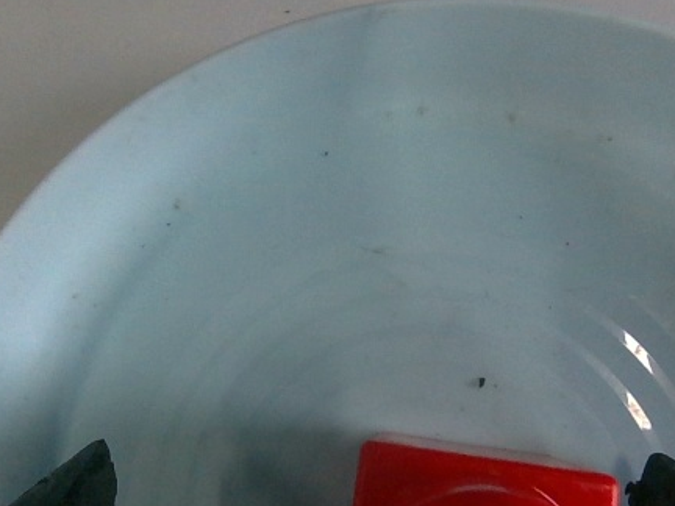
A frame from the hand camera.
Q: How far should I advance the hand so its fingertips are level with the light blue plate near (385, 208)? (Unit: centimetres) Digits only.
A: 3.4
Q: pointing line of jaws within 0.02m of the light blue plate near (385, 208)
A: Nope
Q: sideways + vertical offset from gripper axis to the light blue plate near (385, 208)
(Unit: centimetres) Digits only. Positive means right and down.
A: [0.3, -3.1]
